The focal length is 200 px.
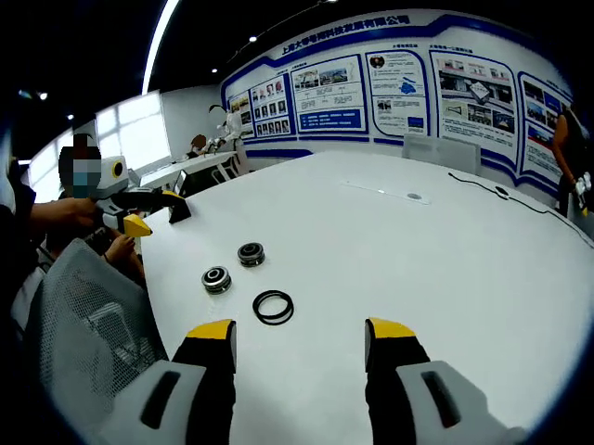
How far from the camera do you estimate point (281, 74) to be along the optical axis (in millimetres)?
2346

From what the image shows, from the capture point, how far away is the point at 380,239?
1.042ft

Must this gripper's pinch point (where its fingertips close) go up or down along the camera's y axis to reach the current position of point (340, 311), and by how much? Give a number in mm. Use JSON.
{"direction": "down", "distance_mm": 32}

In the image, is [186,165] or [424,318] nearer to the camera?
[424,318]

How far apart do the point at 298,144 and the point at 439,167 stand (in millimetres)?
2474

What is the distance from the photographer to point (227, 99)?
345.1 centimetres

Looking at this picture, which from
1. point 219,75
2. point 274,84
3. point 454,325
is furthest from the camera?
point 219,75

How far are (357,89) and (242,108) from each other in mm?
2481

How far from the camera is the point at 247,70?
8.876ft

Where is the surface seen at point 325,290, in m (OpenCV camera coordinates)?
(0.031, 0.076, 0.236)

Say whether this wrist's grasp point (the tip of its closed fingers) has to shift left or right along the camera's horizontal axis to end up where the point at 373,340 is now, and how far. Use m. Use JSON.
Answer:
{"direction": "right", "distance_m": 0.031}

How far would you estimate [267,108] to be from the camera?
9.487ft

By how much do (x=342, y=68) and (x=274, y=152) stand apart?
1953 millimetres

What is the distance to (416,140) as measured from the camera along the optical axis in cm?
85.9

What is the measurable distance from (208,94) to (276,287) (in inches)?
190.44

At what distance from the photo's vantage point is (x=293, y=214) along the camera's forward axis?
0.43 metres

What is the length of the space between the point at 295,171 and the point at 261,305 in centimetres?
64.0

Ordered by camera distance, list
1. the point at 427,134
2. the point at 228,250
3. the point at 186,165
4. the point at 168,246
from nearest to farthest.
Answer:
the point at 228,250 < the point at 168,246 < the point at 427,134 < the point at 186,165

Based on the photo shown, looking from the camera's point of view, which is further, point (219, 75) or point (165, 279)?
point (219, 75)

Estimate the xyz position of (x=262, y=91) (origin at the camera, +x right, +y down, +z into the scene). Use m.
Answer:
(-0.673, -2.415, 2.765)

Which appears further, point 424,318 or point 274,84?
point 274,84

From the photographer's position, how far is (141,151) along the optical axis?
2716 millimetres

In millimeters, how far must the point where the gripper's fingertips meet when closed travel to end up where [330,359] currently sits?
73

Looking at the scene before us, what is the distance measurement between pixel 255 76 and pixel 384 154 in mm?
2659

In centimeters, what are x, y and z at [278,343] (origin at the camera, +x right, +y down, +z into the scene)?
(-2.2, 11.7, 17.7)

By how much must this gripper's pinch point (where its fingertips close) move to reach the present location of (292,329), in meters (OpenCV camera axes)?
(-0.013, 0.046, 0.066)

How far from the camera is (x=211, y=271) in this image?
0.26 m
